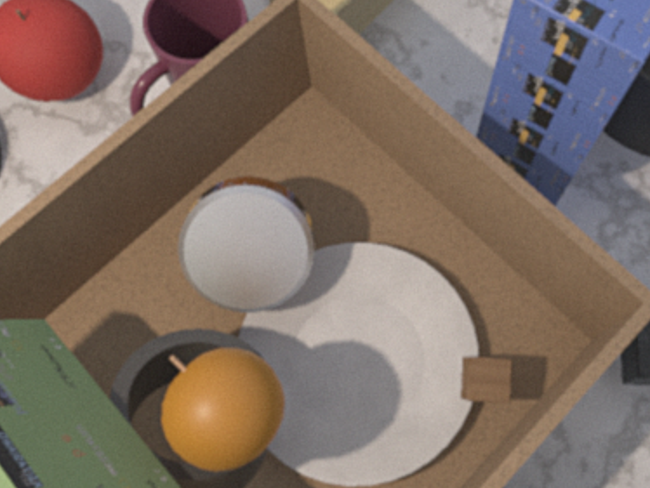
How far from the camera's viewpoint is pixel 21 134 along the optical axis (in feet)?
2.049

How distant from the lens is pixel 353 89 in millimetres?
550

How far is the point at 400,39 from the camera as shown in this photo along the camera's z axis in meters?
0.630

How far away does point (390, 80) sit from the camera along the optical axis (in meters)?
0.488

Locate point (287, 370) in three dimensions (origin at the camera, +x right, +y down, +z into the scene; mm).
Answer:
(-25, 86, 550)

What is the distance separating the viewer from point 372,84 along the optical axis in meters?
0.515

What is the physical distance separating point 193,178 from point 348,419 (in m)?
0.204

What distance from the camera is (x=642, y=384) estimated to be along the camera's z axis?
0.533 m

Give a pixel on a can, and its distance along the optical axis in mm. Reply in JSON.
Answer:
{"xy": [247, 245], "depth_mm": 510}

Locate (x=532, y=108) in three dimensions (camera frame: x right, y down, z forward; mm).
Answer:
(127, -83, 477)

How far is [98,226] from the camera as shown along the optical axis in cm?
53.7

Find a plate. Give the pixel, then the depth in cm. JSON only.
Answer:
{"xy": [365, 365], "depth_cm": 54.8}

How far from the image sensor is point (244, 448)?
0.418 meters

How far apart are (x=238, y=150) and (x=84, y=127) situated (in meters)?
0.119

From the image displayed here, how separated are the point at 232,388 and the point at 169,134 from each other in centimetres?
18.3
